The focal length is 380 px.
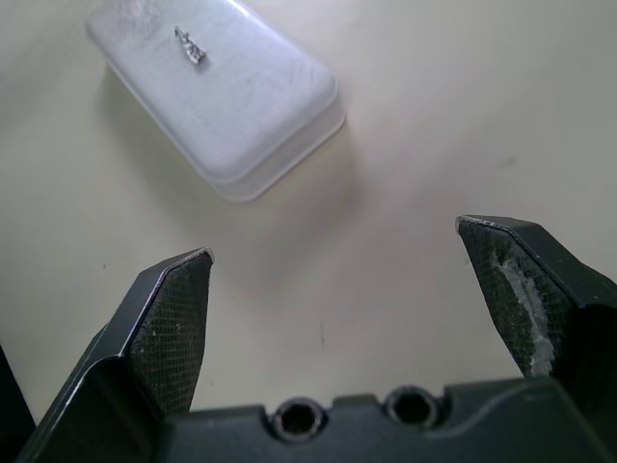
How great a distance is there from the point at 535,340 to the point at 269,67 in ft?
0.565

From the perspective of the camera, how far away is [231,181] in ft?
0.619

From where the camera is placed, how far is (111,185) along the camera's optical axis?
22.5 cm

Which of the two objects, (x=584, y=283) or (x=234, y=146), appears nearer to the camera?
(x=584, y=283)

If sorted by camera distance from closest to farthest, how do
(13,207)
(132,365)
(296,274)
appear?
(132,365), (296,274), (13,207)

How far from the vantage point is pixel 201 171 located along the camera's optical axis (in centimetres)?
18.9

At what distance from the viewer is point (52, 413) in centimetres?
5.3

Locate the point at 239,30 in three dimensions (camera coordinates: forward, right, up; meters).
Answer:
(0.205, -0.035, 0.109)

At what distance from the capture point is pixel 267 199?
200mm

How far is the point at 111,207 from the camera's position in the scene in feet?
0.717

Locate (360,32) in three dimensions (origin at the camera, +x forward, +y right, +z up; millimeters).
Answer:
(234, 35, 123)

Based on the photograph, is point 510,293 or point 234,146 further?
point 234,146

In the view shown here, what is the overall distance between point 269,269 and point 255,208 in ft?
0.115

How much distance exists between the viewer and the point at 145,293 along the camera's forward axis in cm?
7.1

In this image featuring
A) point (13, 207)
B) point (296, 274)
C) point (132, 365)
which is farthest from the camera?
point (13, 207)

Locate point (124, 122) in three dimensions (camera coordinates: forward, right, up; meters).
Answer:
(0.241, -0.115, 0.069)

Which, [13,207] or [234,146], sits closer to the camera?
[234,146]

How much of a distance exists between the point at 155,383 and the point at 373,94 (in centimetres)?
19.4

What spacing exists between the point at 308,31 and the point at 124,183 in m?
0.148

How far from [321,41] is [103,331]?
223mm

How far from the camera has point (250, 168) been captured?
18.7cm

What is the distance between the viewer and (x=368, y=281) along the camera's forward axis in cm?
17.2

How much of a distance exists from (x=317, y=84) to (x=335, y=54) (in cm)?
5.8
